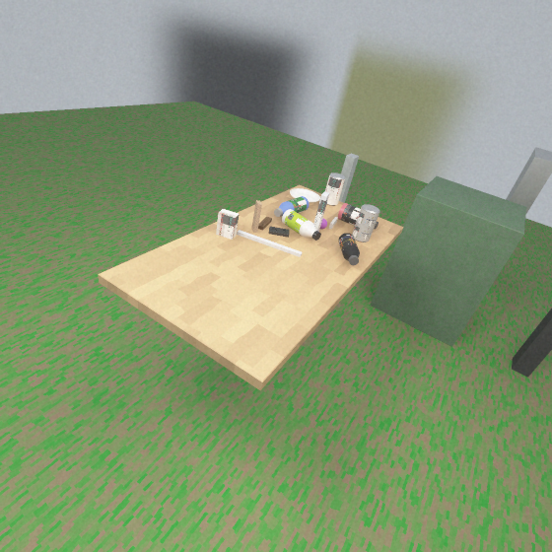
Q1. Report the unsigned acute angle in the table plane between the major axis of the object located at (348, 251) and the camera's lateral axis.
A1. 89 degrees

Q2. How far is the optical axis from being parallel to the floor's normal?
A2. 56 degrees

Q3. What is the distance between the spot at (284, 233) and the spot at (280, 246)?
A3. 9.9 cm

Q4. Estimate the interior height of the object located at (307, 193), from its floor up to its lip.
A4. 1.3 cm

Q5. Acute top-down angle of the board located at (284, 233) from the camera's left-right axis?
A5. 2 degrees

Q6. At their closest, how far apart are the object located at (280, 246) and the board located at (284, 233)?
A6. 6.1 cm

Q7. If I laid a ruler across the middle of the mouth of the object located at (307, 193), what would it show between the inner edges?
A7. 12.7 cm

